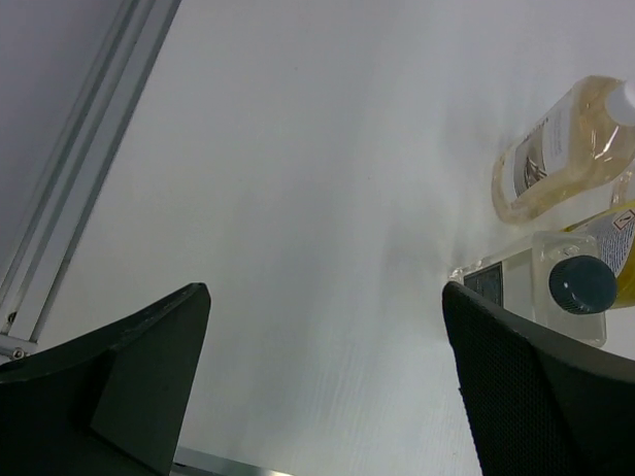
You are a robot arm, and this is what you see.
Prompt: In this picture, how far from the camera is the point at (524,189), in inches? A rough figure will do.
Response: About 15 in.

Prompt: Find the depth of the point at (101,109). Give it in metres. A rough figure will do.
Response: The depth is 0.46 m.

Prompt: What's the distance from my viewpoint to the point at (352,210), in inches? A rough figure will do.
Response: I'd estimate 17 in.

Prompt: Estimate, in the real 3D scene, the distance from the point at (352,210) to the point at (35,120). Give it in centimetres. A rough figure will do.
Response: Around 36 cm, point to point.

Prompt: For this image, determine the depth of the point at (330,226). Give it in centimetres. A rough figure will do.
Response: I'd estimate 42 cm.

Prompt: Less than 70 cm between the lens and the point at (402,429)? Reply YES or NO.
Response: YES

